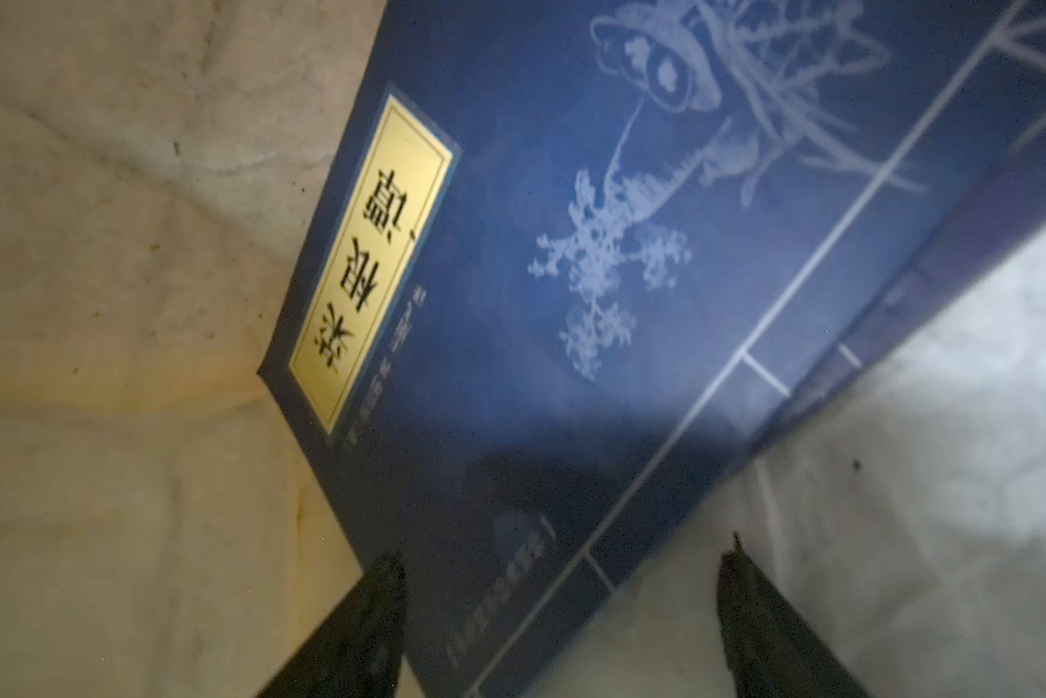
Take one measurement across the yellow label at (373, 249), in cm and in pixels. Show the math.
Actual size ≈ 8.7 cm
Opposite edges: (312, 407), (422, 123)
Size in pixels = sqrt((422 - 312)^2 + (407 - 123)^2) = 305 px
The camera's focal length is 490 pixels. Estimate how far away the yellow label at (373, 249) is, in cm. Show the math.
Depth = focal length * actual size / size in pixels = 490 * 8.7 / 305 = 14.0 cm
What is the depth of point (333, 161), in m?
0.15
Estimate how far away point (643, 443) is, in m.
0.09
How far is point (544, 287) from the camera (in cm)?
10.4
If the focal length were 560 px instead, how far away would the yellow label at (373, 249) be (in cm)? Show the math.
Depth = focal length * actual size / size in pixels = 560 * 8.7 / 305 = 16.0 cm
